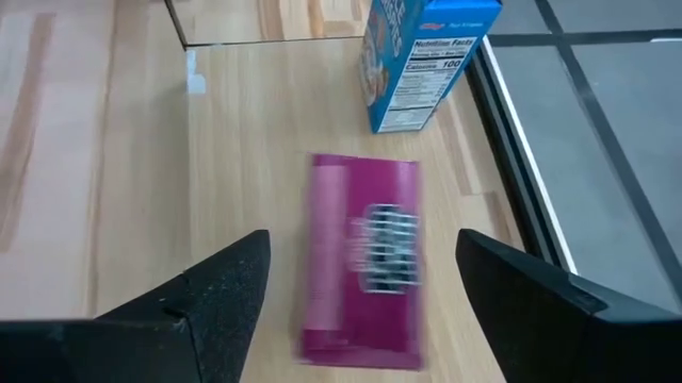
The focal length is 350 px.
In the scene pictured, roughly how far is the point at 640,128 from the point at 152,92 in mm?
1828

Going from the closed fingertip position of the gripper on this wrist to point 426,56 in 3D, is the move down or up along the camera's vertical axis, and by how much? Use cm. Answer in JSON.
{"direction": "up", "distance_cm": 9.3}

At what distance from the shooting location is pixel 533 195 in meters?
0.305

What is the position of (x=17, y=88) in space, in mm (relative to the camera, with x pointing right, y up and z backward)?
(-286, 89, -305)

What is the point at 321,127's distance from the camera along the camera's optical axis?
0.273 m

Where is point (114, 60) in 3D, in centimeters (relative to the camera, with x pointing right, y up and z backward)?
(-21.4, 12.3, -32.7)

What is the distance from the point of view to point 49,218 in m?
0.268

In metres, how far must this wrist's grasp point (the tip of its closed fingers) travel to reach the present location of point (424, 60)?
0.133

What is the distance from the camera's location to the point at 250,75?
0.283 metres

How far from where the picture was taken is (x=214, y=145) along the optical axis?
25.7cm

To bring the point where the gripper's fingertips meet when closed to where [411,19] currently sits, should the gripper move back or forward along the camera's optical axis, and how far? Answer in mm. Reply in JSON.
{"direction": "forward", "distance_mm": 73}

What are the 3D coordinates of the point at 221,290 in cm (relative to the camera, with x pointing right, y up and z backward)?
(-2.4, -2.1, -7.1)

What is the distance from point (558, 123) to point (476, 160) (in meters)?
1.329

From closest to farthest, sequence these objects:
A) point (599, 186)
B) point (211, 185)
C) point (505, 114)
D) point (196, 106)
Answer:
point (211, 185) < point (196, 106) < point (505, 114) < point (599, 186)

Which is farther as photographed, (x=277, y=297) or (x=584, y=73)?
(x=584, y=73)

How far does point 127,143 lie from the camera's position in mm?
298

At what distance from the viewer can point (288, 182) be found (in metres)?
0.253

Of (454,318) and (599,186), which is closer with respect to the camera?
(454,318)

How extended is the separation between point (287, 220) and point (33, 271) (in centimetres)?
19.4

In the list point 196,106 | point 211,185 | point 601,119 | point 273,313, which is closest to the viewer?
point 273,313

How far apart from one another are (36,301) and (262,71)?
9.39 inches

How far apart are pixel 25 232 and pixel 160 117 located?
0.135 metres

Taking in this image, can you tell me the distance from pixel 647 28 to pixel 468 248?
227.7cm

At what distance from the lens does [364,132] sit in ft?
0.902

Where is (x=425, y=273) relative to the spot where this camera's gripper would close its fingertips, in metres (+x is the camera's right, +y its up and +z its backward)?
(0.049, -0.040, -0.131)

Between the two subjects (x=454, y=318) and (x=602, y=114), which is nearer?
(x=454, y=318)

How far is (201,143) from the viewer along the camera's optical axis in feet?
0.843
